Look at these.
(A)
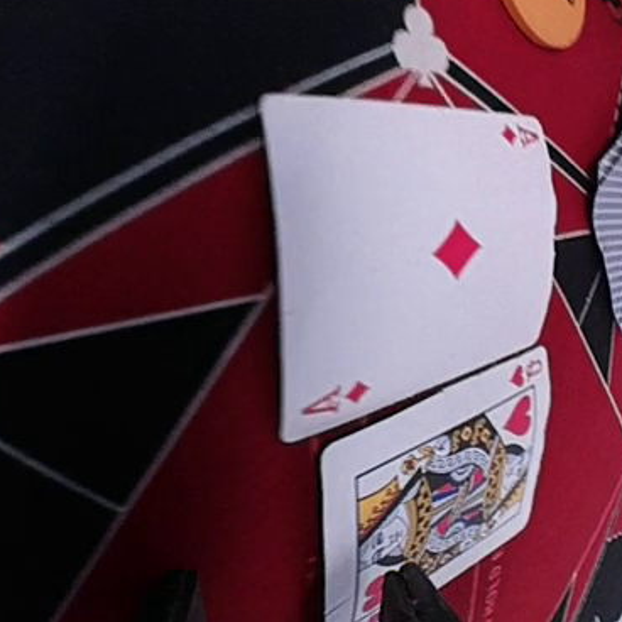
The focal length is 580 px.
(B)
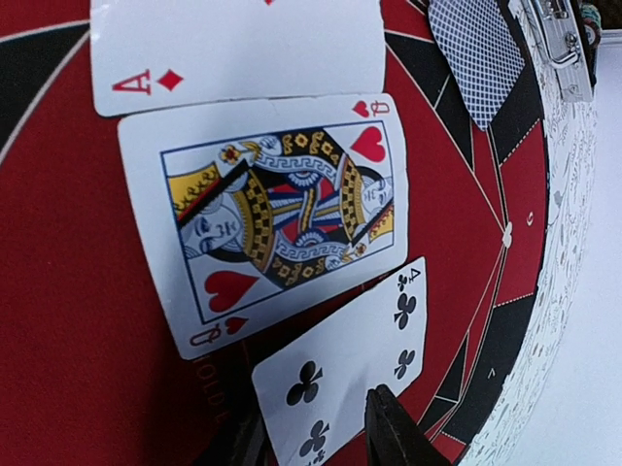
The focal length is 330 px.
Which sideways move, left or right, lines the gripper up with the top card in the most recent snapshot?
left
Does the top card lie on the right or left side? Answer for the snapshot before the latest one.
right
